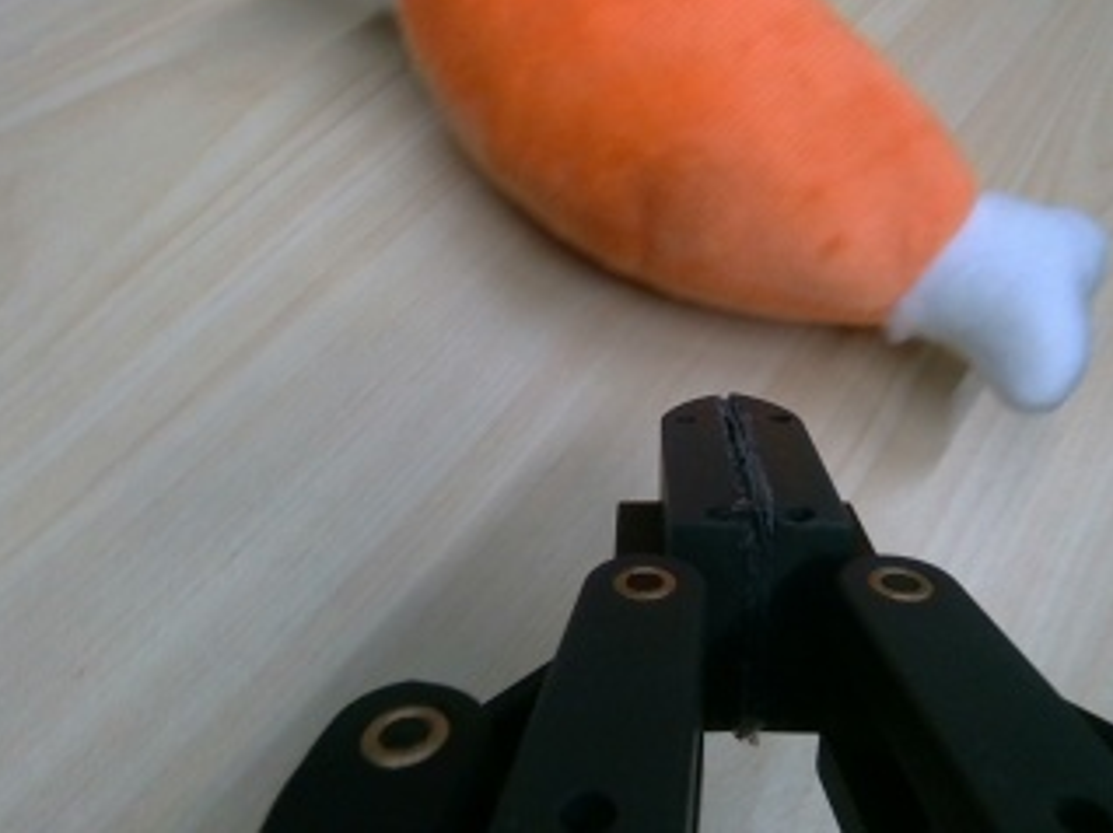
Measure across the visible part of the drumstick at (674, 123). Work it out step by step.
Real size: about 15.2 cm
Opposite edges: (408, 38), (1105, 261)
Size in pixels = sqrt((1105 - 408)^2 + (261 - 38)^2) = 732 px
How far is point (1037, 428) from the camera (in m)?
0.174
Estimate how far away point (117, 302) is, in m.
0.150
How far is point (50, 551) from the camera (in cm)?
13.1
